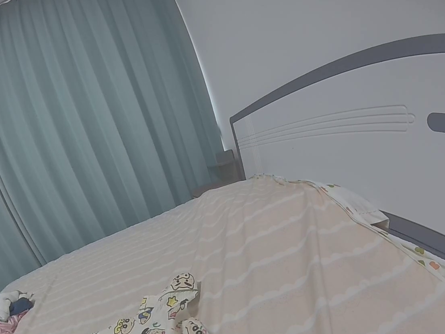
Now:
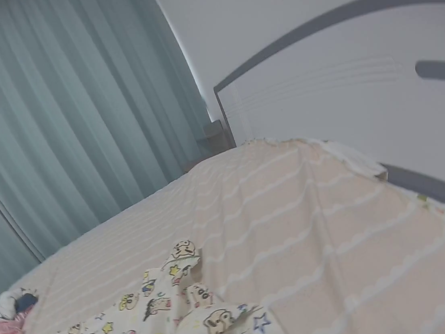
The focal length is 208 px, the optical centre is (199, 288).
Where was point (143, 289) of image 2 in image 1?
[140, 316]
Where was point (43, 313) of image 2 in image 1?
[37, 320]
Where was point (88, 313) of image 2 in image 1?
[82, 330]
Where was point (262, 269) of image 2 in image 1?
[256, 313]
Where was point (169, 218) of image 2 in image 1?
[172, 243]
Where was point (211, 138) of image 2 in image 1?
[222, 166]
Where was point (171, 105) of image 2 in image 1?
[188, 129]
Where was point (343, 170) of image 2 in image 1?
[345, 218]
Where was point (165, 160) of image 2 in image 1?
[175, 183]
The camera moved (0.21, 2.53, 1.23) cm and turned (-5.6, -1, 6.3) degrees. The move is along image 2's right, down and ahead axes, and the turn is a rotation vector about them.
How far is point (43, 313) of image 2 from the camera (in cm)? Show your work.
Match in image 1: (37, 320)
Lens distortion: too large to triangulate
Estimated depth ≈ 59.6 cm
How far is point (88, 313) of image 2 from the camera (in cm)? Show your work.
Match in image 1: (82, 330)
Lens distortion: too large to triangulate
Estimated depth ≈ 45.7 cm
